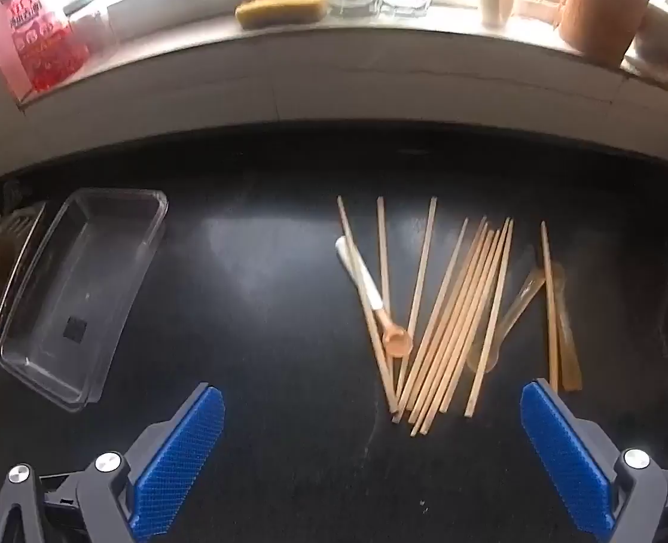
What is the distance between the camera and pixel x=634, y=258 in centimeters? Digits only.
36.7

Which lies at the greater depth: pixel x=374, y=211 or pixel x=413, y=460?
pixel x=374, y=211

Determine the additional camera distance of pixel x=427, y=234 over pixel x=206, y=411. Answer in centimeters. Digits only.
29.7

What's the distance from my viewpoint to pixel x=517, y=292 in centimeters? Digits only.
36.1

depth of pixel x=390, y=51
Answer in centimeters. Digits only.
36.5

